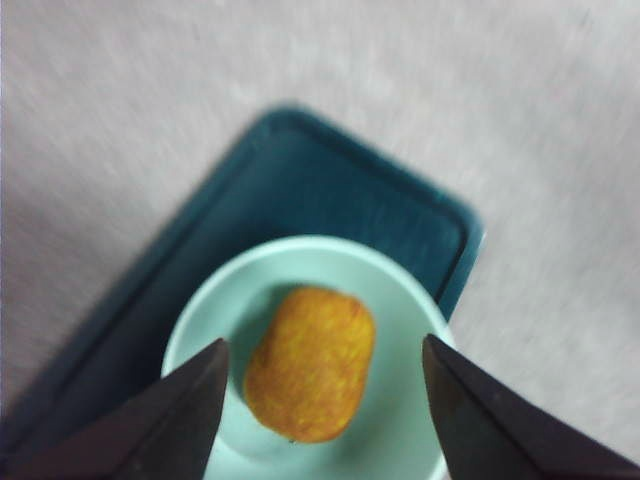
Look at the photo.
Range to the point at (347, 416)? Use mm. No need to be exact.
199
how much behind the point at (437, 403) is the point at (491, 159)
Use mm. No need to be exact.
208
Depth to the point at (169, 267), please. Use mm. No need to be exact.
247
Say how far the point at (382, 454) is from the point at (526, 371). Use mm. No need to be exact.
108
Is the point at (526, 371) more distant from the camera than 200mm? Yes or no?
yes
